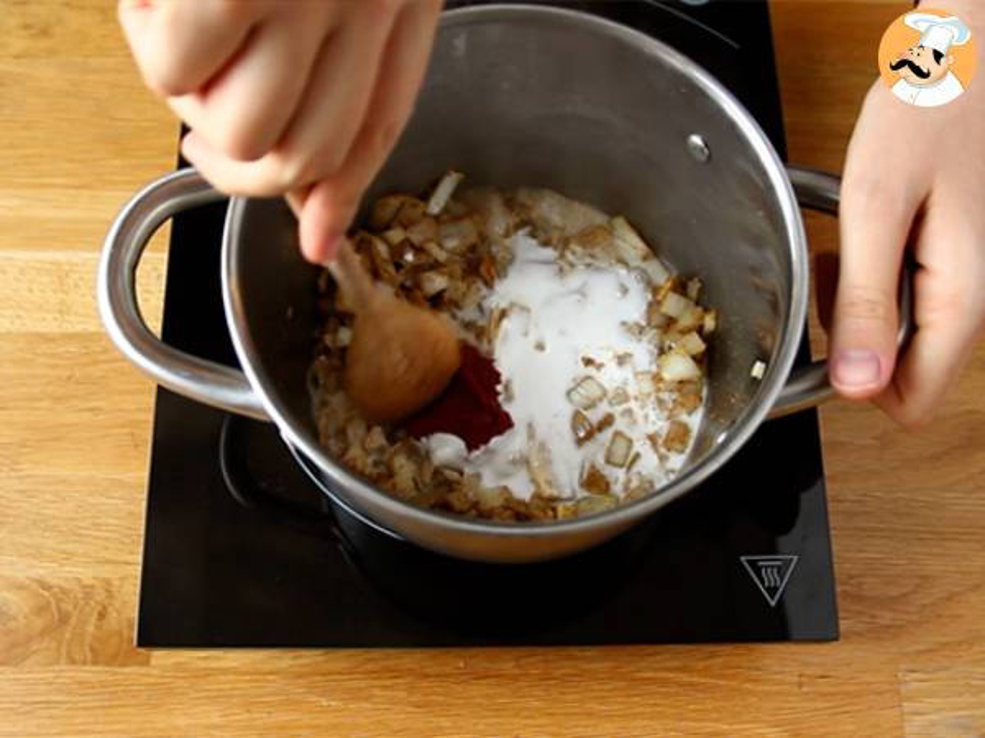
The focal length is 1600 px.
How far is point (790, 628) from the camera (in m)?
0.65
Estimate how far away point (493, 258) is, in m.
0.73
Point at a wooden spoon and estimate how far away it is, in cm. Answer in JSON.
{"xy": [393, 346], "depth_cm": 64.1}
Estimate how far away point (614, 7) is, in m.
0.75
